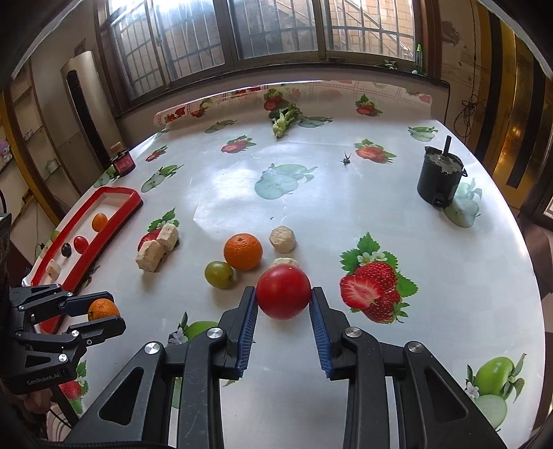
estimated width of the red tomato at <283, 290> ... 3 centimetres.
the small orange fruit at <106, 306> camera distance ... 13 centimetres.
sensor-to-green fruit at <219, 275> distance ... 18 centimetres.
